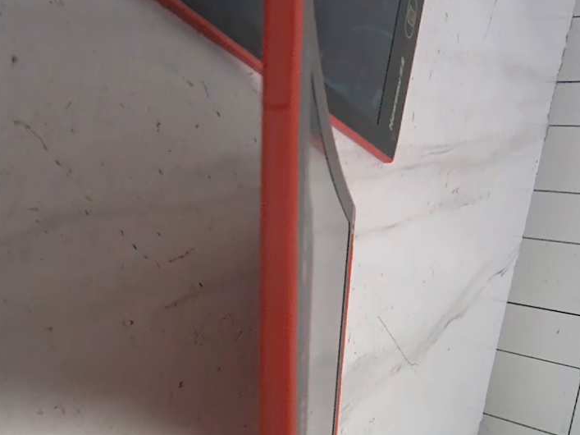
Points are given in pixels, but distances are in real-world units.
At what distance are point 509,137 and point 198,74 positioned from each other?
1.404 ft

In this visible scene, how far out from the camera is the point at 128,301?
0.578 ft

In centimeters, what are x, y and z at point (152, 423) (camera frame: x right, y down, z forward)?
(-5.0, 7.1, 19.1)

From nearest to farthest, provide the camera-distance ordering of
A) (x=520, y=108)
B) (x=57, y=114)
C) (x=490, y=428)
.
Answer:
(x=57, y=114), (x=520, y=108), (x=490, y=428)

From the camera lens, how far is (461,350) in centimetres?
52.2

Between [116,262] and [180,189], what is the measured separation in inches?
1.34

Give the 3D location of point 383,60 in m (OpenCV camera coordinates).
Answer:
(0.047, -0.072, 0.302)

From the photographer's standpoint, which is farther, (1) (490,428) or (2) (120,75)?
(1) (490,428)

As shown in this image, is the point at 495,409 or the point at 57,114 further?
the point at 495,409

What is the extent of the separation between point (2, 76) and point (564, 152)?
73.8cm

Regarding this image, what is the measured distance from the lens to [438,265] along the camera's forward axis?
43.4cm

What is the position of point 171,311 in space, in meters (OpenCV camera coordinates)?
(-0.042, 0.032, 0.194)

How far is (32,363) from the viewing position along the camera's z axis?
0.15 metres

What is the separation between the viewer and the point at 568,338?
0.68 metres

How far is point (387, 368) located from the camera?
1.233ft

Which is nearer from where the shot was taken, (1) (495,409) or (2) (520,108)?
(2) (520,108)

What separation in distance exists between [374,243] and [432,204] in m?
0.09

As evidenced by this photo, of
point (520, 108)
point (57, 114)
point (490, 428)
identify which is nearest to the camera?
point (57, 114)

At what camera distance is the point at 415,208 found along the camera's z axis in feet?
1.24

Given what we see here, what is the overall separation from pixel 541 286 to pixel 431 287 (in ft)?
1.16

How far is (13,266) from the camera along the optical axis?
14.3 cm

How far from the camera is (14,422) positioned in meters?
0.14

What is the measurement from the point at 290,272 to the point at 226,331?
0.16m
